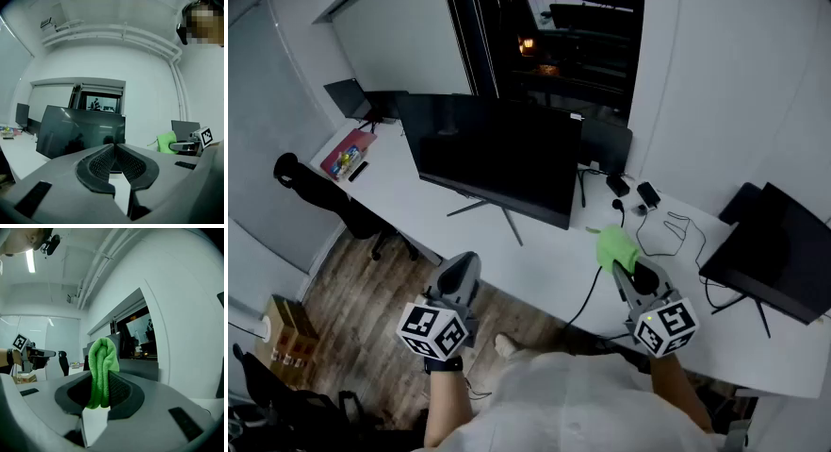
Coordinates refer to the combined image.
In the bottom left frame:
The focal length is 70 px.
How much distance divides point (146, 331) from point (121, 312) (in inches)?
20.88

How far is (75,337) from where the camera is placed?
6.835 feet

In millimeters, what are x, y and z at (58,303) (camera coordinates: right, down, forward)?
(-1946, -1394, 1803)

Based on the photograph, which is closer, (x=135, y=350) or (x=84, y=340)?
(x=135, y=350)

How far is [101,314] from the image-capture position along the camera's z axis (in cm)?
138.7

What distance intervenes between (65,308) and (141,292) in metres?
2.500

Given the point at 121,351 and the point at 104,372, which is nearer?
the point at 104,372

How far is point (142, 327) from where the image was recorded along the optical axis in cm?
100.9

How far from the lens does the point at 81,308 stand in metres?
2.244

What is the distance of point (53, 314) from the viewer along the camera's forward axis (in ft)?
5.472

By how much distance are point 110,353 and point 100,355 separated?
0.049 feet

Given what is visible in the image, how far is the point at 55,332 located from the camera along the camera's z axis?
1.690 metres

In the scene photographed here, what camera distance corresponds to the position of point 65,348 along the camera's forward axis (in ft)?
5.975

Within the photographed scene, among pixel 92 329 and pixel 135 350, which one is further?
pixel 92 329

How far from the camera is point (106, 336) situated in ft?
4.909

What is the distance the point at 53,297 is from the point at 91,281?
174.9 cm

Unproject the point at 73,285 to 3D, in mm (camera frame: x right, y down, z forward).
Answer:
(-1387, -2088, 1798)
